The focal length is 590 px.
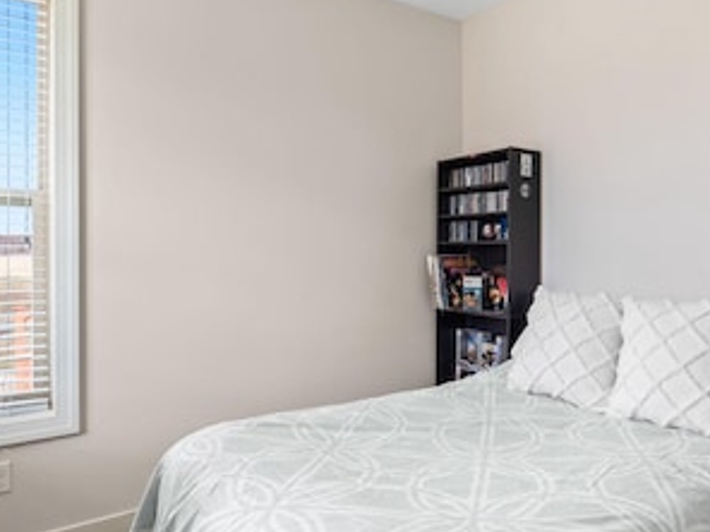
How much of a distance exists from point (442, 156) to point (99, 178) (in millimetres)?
1881

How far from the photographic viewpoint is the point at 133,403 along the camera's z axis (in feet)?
9.09

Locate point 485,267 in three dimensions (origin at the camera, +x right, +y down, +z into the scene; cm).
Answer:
(79, 0, 336)

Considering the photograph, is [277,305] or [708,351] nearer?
[708,351]

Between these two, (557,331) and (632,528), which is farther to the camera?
(557,331)

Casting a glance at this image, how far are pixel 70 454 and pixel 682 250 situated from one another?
273 centimetres

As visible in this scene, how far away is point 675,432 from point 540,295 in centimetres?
93

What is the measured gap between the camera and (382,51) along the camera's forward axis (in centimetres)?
336

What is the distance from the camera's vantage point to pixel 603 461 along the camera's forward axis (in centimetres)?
159

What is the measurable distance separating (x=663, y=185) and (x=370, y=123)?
1595 mm

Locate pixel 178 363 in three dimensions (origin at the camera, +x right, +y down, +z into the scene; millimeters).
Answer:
(-779, 445, 2866)

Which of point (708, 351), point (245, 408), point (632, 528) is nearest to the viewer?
point (632, 528)

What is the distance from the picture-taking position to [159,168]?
2795 mm

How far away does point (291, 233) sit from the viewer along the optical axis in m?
3.11

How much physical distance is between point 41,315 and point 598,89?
8.85 feet

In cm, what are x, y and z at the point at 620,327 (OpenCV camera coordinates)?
(106, 24, 222)

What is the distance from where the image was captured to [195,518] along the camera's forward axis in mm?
1574

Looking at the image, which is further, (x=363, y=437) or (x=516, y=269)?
(x=516, y=269)

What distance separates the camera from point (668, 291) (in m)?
2.44

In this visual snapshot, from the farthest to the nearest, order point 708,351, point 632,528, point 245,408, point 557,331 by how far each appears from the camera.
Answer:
point 245,408 > point 557,331 > point 708,351 > point 632,528

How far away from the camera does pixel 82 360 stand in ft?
8.75

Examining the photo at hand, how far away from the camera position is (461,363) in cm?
346

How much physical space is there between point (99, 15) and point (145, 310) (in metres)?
1.28
